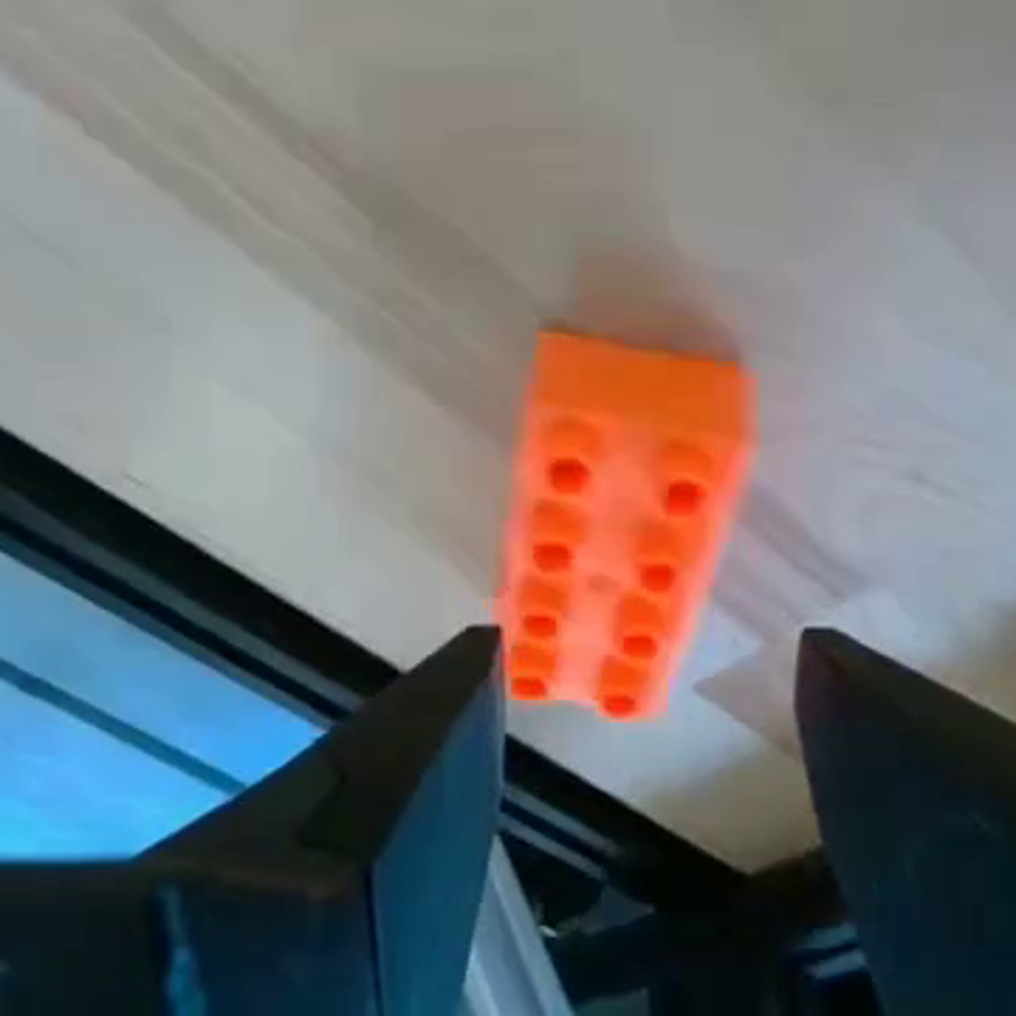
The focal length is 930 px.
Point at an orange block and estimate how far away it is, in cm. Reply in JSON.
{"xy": [622, 520], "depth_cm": 14.7}
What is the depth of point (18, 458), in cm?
18.2
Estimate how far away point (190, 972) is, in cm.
3.8
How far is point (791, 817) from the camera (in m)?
0.24
